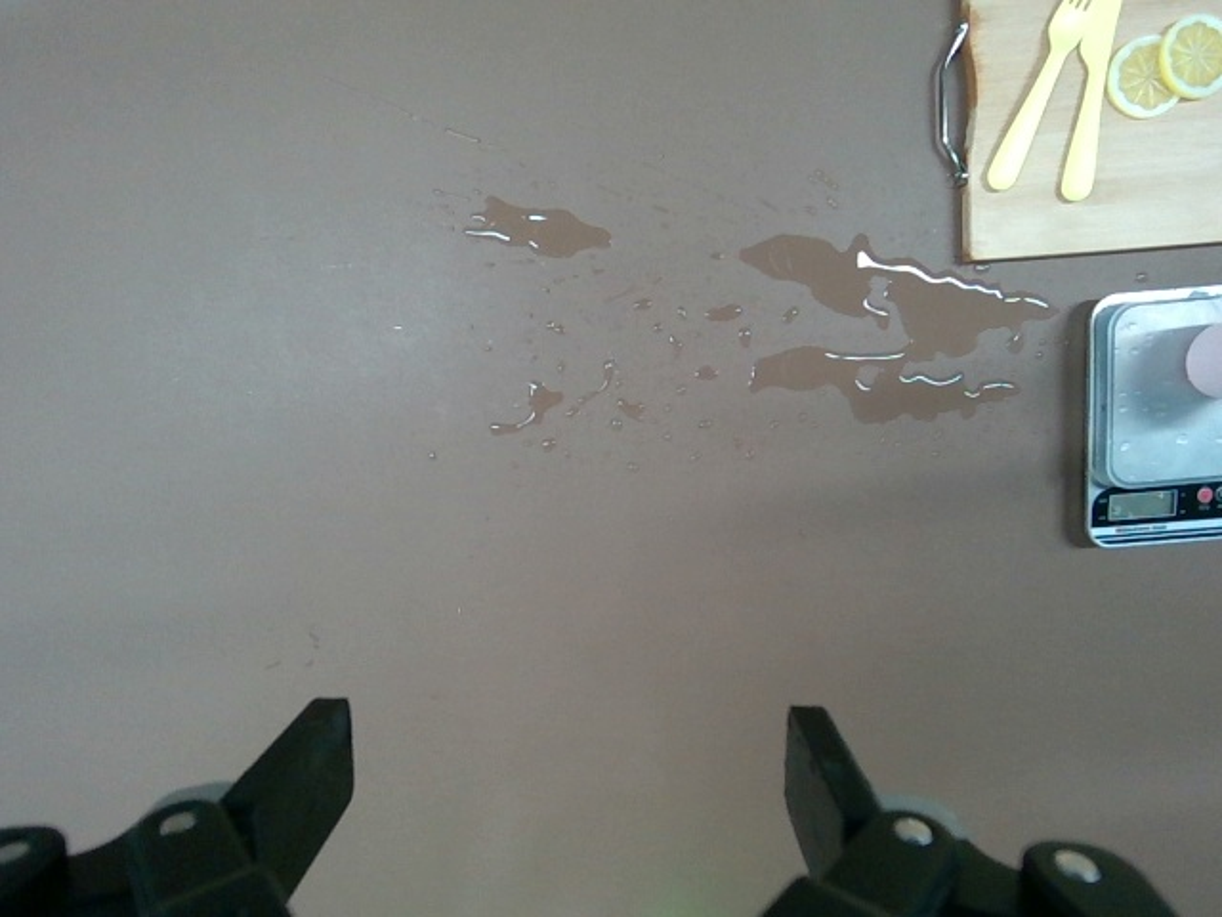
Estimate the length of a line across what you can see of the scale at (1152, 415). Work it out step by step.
Actual span ~ 20.2 cm
Edge pixels: (1154, 291), (1154, 543)
Span in the image = 543 - 291 = 252 px
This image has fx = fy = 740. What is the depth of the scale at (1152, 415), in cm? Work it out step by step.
Distance = focal length * actual span / span in the image = 740 * 20.2 / 252 = 59.3 cm
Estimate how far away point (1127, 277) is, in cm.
58.8
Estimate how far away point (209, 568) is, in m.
0.623
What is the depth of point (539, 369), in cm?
59.9
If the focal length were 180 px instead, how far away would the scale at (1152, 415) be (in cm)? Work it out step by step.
Distance = focal length * actual span / span in the image = 180 * 20.2 / 252 = 14.4 cm
